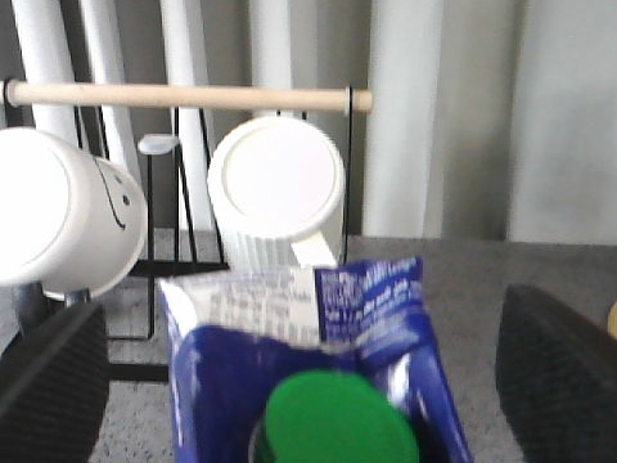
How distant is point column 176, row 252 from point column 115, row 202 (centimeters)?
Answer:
About 17.3 cm apart.
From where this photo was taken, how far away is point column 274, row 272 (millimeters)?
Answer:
Approximately 156 mm.
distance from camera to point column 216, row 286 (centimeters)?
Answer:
Approximately 14.8 cm.
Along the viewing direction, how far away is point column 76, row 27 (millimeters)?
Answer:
Depth: 519 mm.
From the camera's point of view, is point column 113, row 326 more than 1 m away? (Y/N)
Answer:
N.
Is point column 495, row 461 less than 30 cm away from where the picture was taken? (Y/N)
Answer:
N.
